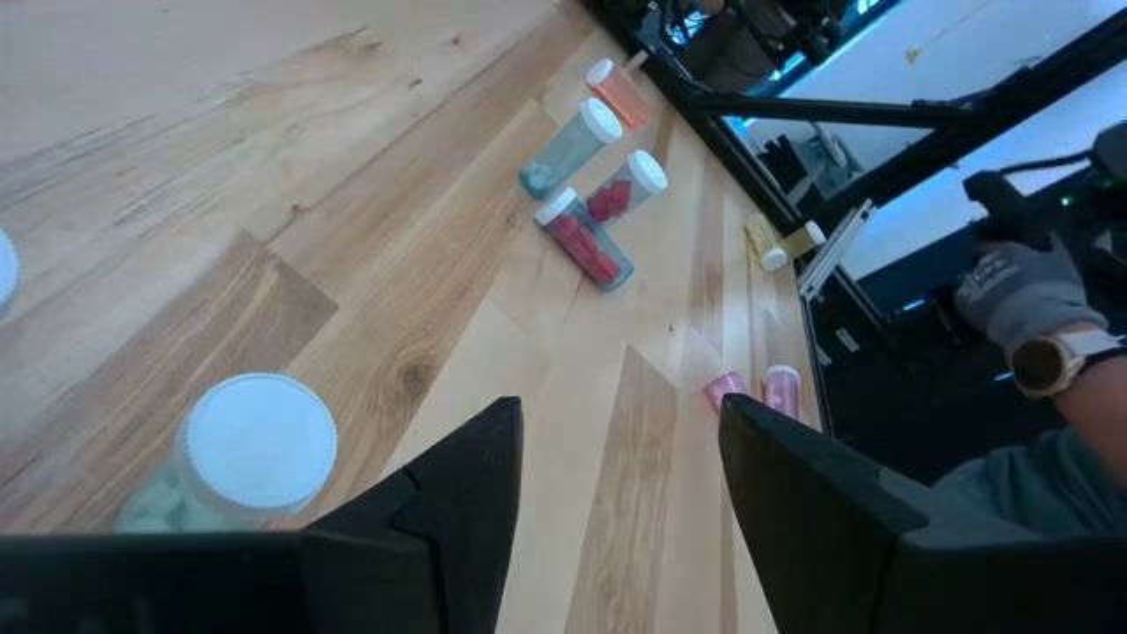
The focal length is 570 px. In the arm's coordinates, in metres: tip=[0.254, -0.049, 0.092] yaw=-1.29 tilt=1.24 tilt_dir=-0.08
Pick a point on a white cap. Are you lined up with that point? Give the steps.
White cap: at (601, 120)
Where the gripper would land if it went straight down: (349, 561)
Gap right in the image ~ 0.046 m
Gap up in the image ~ 0.226 m
Image right, in the arm's axes = (cos(yaw), sin(yaw)) = (cos(-1.29), sin(-1.29)) = (0.277, -0.961)
Image up, in the arm's axes = (-sin(yaw), cos(yaw)) = (0.961, 0.277)
Move = gap right * image right + gap up * image up = 0.046 * (0.277, -0.961) + 0.226 * (0.961, 0.277) = (0.230, 0.018) m
Goal = tip + move = (0.254, -0.049) + (0.230, 0.018) = (0.484, -0.031) m
Distance to move = sqrt(0.230**2 + 0.018**2) = 0.231 m
Lined up (within 0.02 m)? 0.231 >= 0.02, so no
